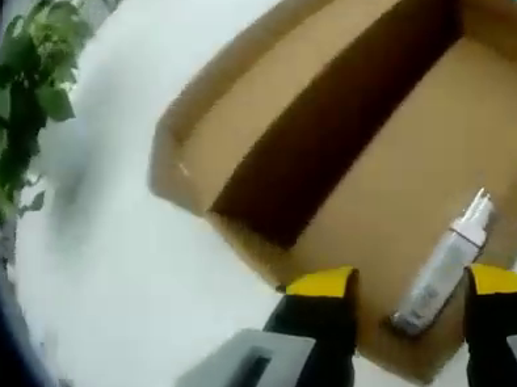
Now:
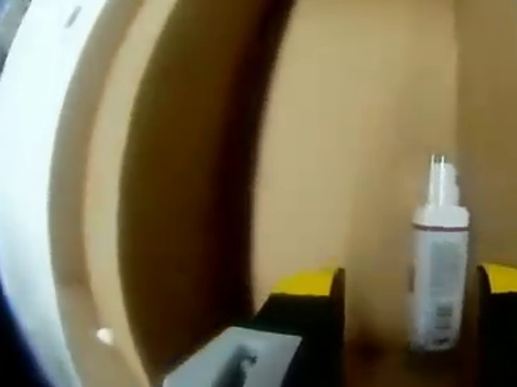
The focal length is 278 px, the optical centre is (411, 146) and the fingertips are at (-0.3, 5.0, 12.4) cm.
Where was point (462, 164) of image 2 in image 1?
[499, 207]
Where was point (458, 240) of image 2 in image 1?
[469, 251]
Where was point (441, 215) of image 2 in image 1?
[467, 228]
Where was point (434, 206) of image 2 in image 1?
[466, 220]
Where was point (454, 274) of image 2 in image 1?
[452, 272]
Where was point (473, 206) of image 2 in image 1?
[491, 235]
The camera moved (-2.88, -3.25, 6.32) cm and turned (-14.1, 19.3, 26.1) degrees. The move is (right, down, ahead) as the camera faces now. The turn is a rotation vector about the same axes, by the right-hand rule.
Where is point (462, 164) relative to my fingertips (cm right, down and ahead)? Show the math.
Match in image 1: (499, 207)
Lens distortion: too large to triangulate
Depth ≈ 16.6 cm
Right of the camera = (x - centre x) * depth / focal length = (462 - 411) * 16.6 / 278 = 3.0 cm
Down from the camera = (y - centre y) * depth / focal length = (164 - 146) * 16.6 / 278 = 1.1 cm
From the fingertips = (right, down, depth) - fingertips = (3.0, 1.1, 16.6) - (-0.3, 5.0, 12.4) = (3.3, -3.9, 4.2) cm
Between the fingers? no
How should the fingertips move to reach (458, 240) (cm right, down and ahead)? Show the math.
Match in image 1: (469, 251)
Lens distortion: small
Without the rotation = (469, 251) rotated by (14.1, -19.3, -26.1) degrees = (399, 165)
Parallax in y = 165 - 240 = -75 px
Pixels from centre = 165 - 146 = 19 px
Depth = (focal length * move down - pixels from centre * move ahead) / parallax = (278 * (-3.25) - 19 * 6.32) / (-75) = (-903.5 - 120.08) / (-75) = -1023.58 / (-75) = 13.6 cm
Right of the camera ≈ 2.4 cm
Down from the camera ≈ 4.9 cm
From the fingertips = (right, down, depth) - fingertips = (2.4, 4.9, 13.6) - (-0.3, 5.0, 12.4) = (2.7, -0.1, 1.2) cm
Between the fingers? maybe
